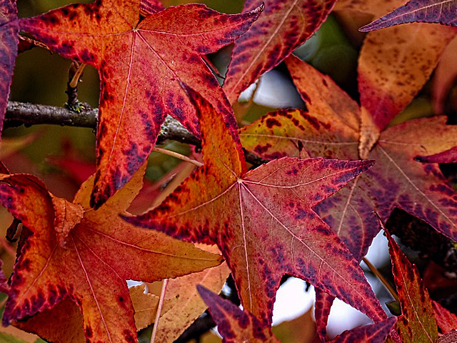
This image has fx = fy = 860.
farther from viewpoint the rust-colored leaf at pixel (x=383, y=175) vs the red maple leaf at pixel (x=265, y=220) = The rust-colored leaf.
